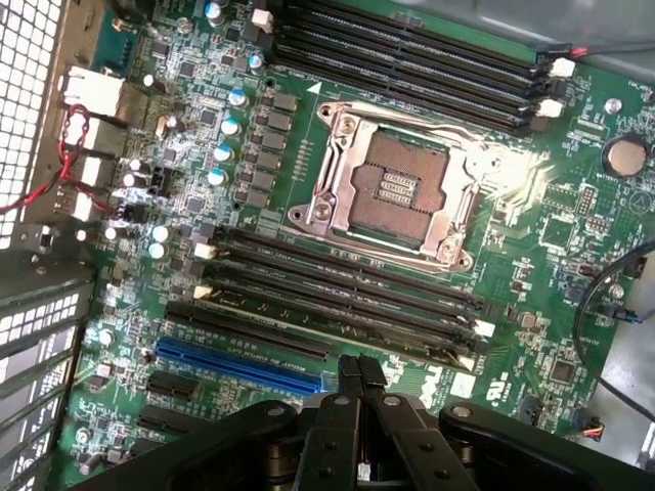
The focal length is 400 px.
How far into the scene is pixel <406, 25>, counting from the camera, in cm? 20.5cm.
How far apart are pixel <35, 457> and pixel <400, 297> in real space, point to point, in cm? 21.1cm.
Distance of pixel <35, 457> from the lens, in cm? 20.9cm.
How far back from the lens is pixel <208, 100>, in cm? 21.0cm.
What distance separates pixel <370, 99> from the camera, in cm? 21.1cm.
